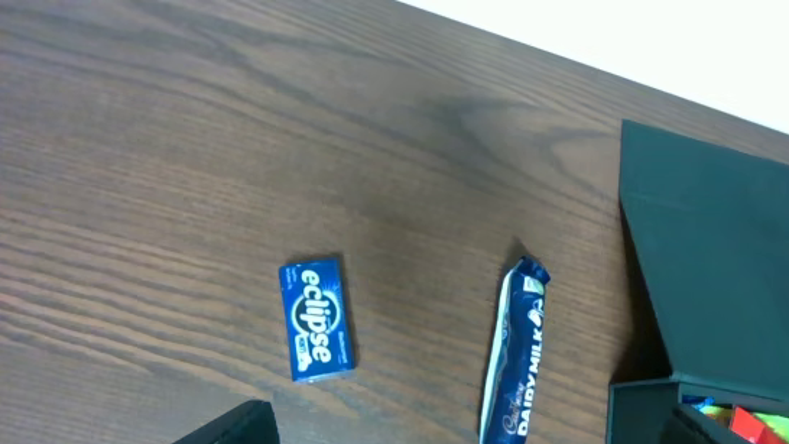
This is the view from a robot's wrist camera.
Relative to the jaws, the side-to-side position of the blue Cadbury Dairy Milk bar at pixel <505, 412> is 2.7 cm to the right.
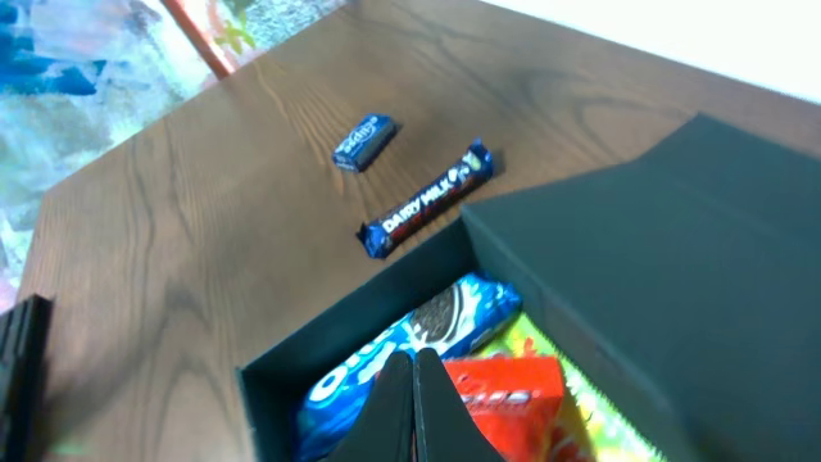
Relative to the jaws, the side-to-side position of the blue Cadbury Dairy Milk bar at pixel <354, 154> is 6.1 cm to the left.
